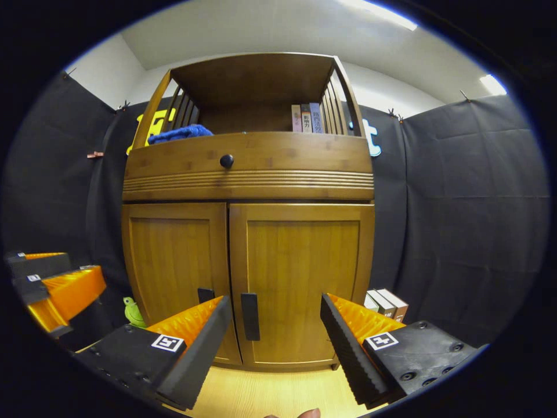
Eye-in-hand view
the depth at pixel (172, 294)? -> About 31.4 cm.
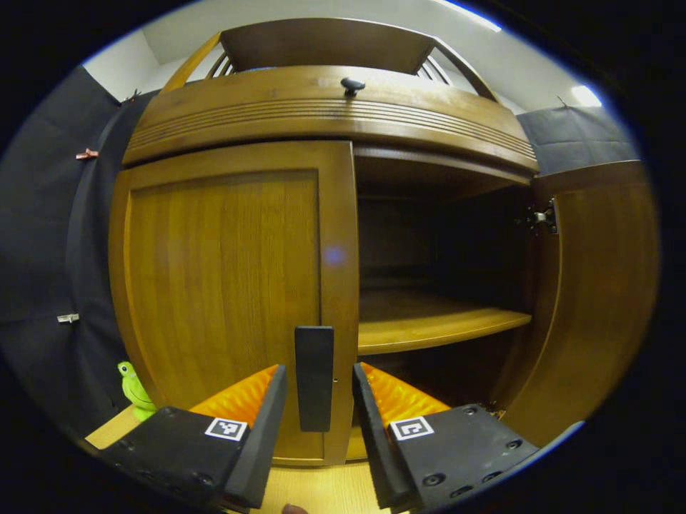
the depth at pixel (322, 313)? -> About 19.8 cm.
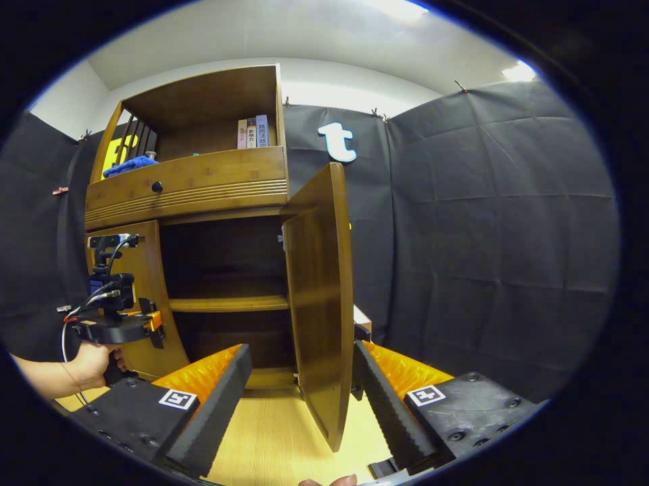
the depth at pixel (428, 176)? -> About 95.6 cm.
